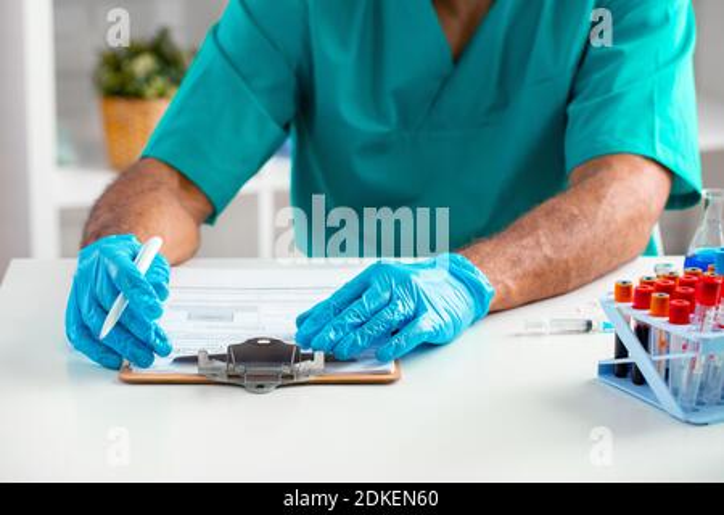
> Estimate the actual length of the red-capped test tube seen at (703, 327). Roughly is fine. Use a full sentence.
The estimate for the length of the red-capped test tube seen at (703, 327) is 0.1m.
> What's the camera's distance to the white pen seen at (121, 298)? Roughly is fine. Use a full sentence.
In camera coordinates, the white pen seen at (121, 298) has a depth of 1.5m.
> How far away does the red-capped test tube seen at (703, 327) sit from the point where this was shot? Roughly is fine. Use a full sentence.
The red-capped test tube seen at (703, 327) sits 1.3m from the camera.
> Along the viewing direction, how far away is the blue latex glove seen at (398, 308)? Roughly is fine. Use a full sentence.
The camera depth at the blue latex glove seen at (398, 308) is 1.4m.
